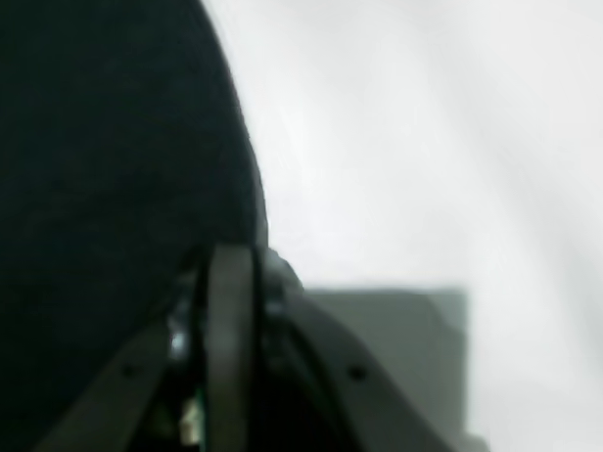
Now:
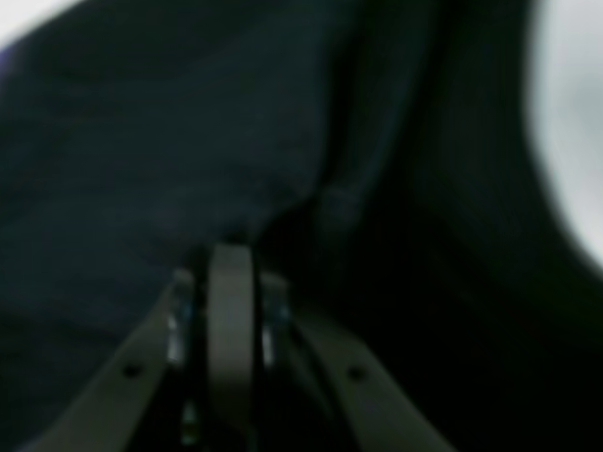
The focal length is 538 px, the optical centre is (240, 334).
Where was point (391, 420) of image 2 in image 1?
on the gripper
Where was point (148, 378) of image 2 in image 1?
on the gripper
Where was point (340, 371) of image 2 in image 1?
on the gripper
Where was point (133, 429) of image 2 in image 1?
on the gripper
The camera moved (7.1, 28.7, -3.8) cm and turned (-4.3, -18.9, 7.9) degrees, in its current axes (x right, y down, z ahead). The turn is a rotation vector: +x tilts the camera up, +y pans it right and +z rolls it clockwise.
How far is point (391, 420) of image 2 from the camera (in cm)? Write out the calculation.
Same point in image 1: it moves with the camera, so can't triangulate
Depth ≈ 7.3 cm
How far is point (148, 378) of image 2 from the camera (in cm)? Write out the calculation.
Same point in image 1: it moves with the camera, so can't triangulate
Depth ≈ 8.2 cm
